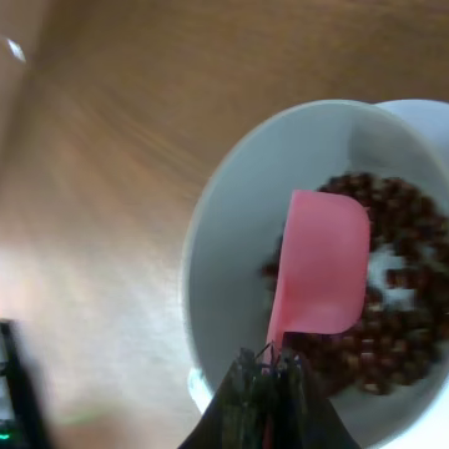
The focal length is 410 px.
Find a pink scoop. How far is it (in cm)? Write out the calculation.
Pixel: (319, 297)
Edges: (313, 332), (335, 195)
Apparent size = sqrt((335 - 313)^2 + (332 - 195)^2) = 139 px
Actual size: about 4.0 cm
Distance = focal length * actual size / apparent size = 410 * 4.0 / 139 = 11.8 cm
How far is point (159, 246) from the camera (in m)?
0.351
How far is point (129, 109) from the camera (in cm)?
43.7
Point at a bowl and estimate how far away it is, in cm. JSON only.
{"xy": [329, 137], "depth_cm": 16.0}
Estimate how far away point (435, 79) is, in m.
0.209
